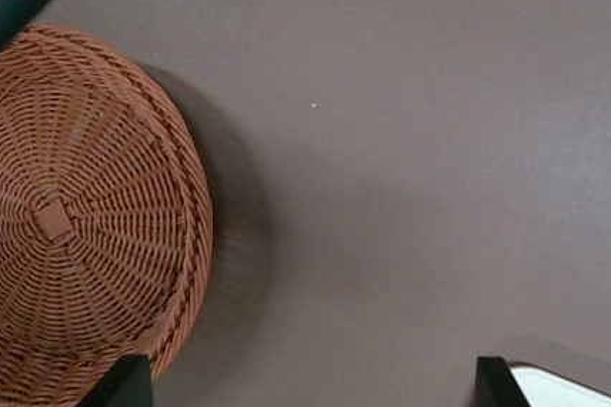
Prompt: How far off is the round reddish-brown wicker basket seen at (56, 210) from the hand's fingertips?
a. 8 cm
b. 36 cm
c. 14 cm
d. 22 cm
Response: b. 36 cm

